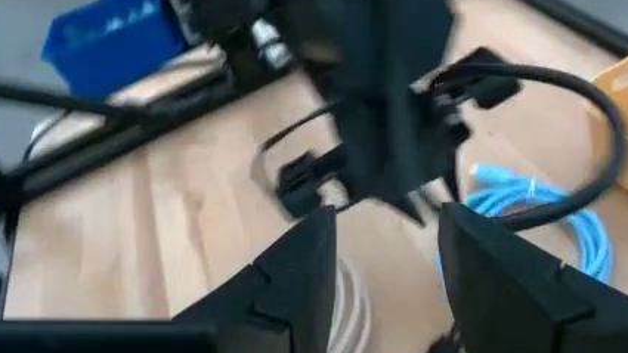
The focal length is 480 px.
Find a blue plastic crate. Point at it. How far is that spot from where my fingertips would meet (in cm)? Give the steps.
Where the fingertips would meet: pixel (386, 220), depth ≈ 10.9 cm
Blue plastic crate: pixel (111, 42), depth ≈ 208.8 cm
Forward = object depth − fingertip depth = 208.8 − 10.9 = 197.9 cm
Right of the fingertips ≈ -101.0 cm
Down from the fingertips ≈ -44.4 cm
Straight-line distance = √(forward² + right² + down²) = √(197.9² + (-101.0)² + (-44.4)²) = 226.6 cm
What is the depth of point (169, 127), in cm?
65.1
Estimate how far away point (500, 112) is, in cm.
51.4
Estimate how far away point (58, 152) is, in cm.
66.3
